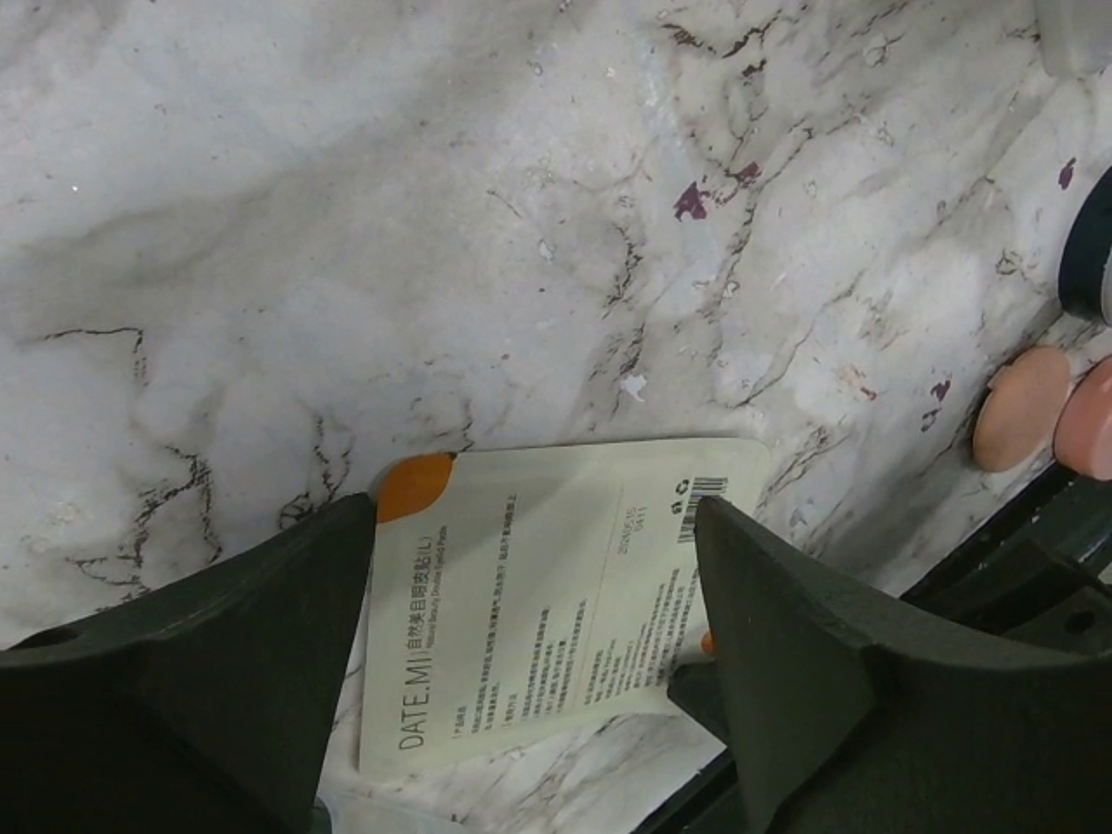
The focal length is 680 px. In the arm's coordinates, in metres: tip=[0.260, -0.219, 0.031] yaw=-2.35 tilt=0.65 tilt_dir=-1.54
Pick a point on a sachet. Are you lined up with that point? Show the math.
Sachet: at (556, 600)
Going straight down, the gripper lands at: (496, 473)
Offset right in the image ≈ 0.017 m
Offset up in the image ≈ -0.045 m
Image right, in the arm's axes = (cos(yaw), sin(yaw)) = (cos(-2.35), sin(-2.35)) = (-0.703, -0.711)
Image up, in the arm's axes = (-sin(yaw), cos(yaw)) = (0.711, -0.703)
Move = offset right × image right + offset up × image up = 0.017 × (-0.703, -0.711) + (-0.045) × (0.711, -0.703) = (-0.044, 0.020) m
Goal = tip + move = (0.260, -0.219) + (-0.044, 0.020) = (0.216, -0.199) m
Length of the move = √((-0.044)² + 0.020²) = 0.048 m
Lined up (within 0.02 m)? 0.048 ≥ 0.02, so no
